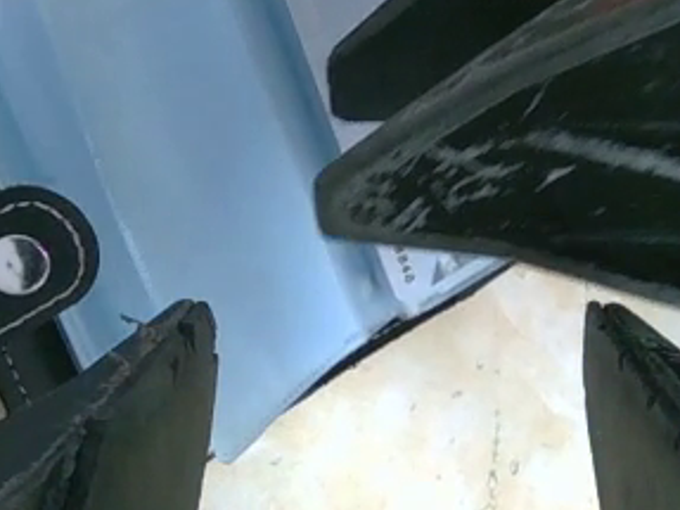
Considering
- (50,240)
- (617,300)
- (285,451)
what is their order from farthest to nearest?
(617,300) > (285,451) > (50,240)

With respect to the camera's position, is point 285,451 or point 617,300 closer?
point 285,451

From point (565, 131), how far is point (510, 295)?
0.134 meters

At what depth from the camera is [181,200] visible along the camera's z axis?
0.202 metres

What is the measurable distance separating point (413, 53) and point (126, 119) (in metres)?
0.061

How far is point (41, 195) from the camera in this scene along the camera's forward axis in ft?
0.531

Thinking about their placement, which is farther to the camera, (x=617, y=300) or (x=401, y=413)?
(x=617, y=300)

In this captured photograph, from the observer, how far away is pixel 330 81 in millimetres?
171

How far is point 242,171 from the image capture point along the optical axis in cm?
20.9

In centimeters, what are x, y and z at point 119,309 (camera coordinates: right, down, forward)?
(-4.1, 1.0, 19.5)

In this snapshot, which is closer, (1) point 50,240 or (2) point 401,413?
(1) point 50,240

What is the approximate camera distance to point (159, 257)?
19.9 centimetres

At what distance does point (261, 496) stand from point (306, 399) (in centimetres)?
2.2

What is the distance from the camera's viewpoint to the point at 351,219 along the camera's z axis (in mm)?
145

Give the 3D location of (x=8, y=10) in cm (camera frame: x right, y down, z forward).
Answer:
(-5.9, -4.4, 18.5)

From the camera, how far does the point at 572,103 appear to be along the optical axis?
12.8cm

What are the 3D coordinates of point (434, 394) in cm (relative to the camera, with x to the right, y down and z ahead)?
(2.3, 3.3, 24.7)

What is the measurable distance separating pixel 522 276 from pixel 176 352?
153mm

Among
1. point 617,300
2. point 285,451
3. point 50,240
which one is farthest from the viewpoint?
point 617,300

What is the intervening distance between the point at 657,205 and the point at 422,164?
33mm

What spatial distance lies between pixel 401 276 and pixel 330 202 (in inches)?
3.37

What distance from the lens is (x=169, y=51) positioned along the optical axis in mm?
200

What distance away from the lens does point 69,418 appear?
101mm
